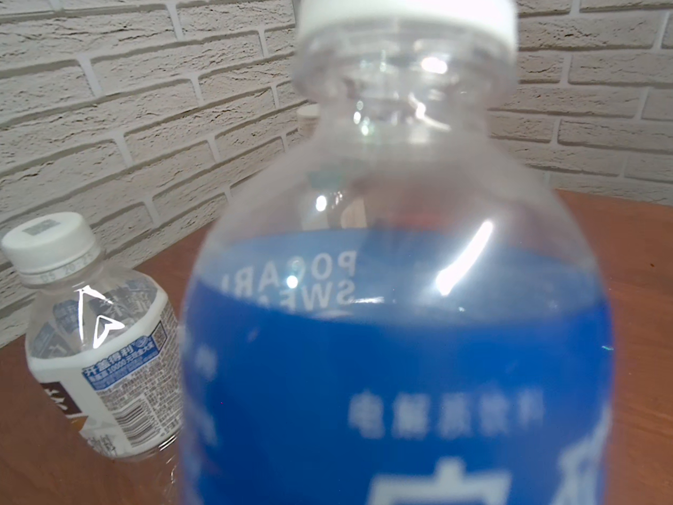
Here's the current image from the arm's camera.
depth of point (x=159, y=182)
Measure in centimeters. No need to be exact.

62 cm

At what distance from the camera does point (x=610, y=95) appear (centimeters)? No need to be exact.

51 cm

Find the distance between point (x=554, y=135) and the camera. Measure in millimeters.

580 mm

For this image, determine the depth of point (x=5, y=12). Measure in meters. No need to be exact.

0.45 m

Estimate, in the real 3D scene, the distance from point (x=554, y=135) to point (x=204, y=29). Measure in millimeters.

616 mm

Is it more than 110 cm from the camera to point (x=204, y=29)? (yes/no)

no

